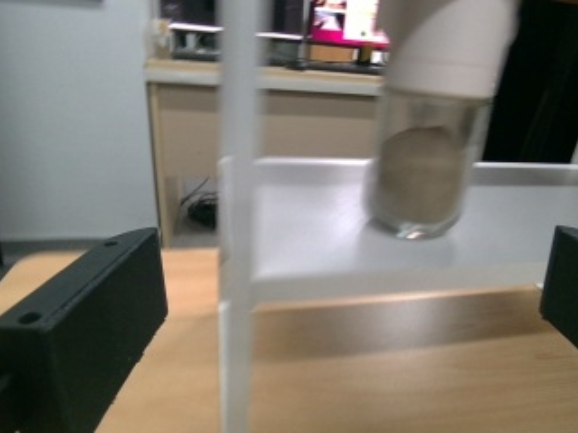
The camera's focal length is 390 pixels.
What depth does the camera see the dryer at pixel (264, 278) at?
This photo doesn't show any dryer.

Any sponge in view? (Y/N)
N

Give a pixel on the jar, and its distance along the optical axis in centimeters.
(427, 163), 21.1 cm

